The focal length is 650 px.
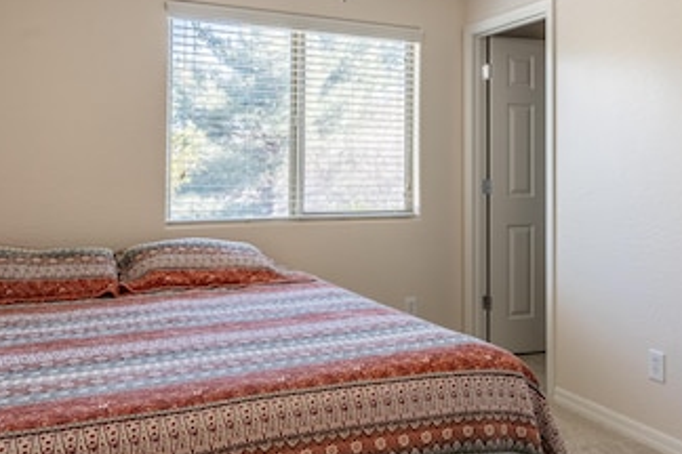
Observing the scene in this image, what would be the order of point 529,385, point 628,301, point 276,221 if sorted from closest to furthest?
point 529,385 < point 628,301 < point 276,221

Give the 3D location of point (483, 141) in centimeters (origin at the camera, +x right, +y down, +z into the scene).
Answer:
(90, -54, 399)

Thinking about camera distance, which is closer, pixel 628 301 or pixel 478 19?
pixel 628 301

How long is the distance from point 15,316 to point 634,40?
2.75 m

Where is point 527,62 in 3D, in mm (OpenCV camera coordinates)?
(1227, -1088, 4131)

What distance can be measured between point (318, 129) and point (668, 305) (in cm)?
200

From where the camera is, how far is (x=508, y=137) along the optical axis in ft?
13.5

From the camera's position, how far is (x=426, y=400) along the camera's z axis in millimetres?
1757

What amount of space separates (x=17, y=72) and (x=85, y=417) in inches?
85.9

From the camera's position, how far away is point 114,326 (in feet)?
7.25

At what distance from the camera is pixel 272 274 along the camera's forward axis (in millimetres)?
3034

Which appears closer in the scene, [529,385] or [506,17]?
[529,385]

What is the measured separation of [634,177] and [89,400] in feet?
7.83

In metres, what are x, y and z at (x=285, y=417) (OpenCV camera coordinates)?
(-0.13, 0.45, 1.59)

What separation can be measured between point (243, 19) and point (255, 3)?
4.7 inches

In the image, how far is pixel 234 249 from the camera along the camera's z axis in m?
3.12

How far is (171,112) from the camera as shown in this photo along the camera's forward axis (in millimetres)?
3337

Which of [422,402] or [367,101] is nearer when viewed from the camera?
[422,402]

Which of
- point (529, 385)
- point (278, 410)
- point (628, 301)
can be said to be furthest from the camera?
point (628, 301)

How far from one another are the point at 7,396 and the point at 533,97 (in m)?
3.54

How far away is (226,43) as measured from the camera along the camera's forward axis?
3435mm

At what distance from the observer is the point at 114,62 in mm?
3197

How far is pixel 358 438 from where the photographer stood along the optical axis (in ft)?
5.46
